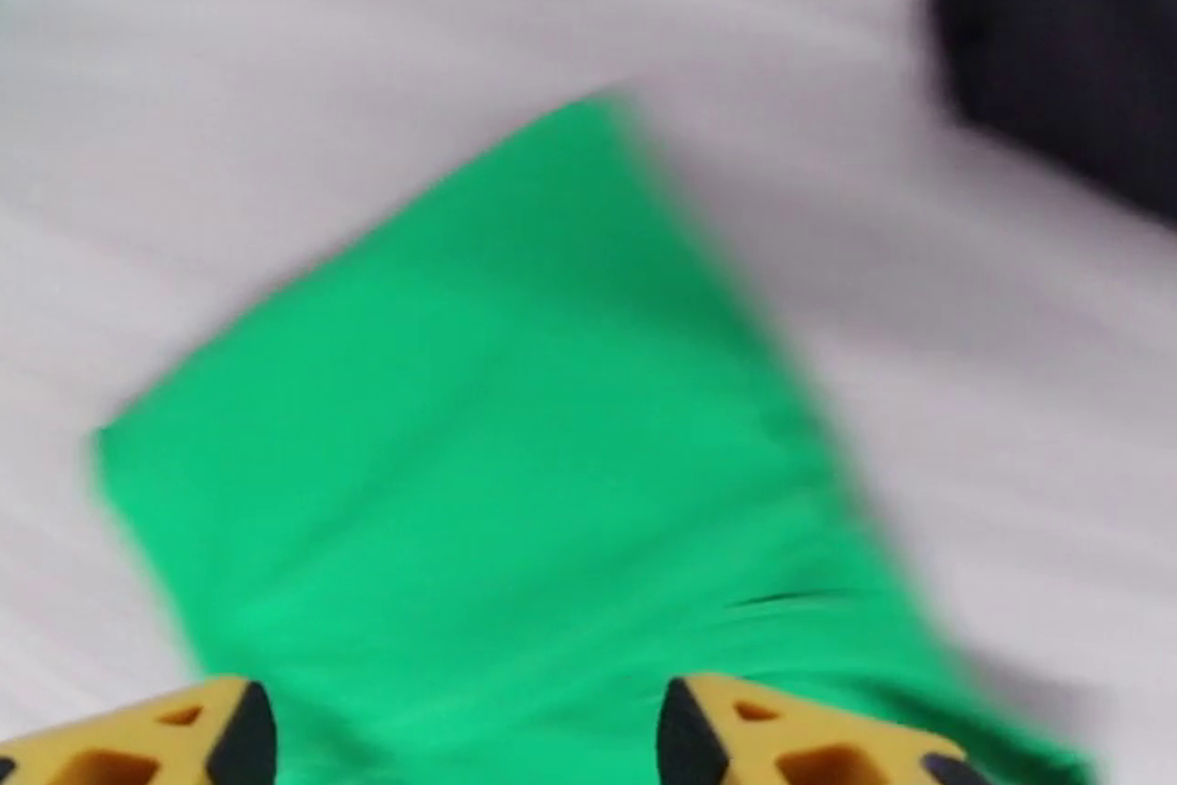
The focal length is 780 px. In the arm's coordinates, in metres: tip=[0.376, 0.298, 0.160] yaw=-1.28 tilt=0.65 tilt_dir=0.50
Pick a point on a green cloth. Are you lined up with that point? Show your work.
Green cloth: pixel (507, 476)
Going straight down, the gripper lands at: (556, 567)
Gap right in the picture ≈ -0.015 m
Gap up in the picture ≈ 0.029 m
Picture right, in the arm's axes = (cos(yaw), sin(yaw)) = (cos(-1.28), sin(-1.28)) = (0.287, -0.958)
Picture up, in the arm's axes = (-sin(yaw), cos(yaw)) = (0.958, 0.287)
Move = gap right × picture right + gap up × picture up = -0.015 × (0.287, -0.958) + 0.029 × (0.958, 0.287) = (0.023, 0.023) m
Target = tip + move = (0.376, 0.298) + (0.023, 0.023) = (0.399, 0.321) m
Distance to move = √(0.023² + 0.023²) = 0.033 m
Lined up (within 0.02 m)? 0.033 ≥ 0.02, so no
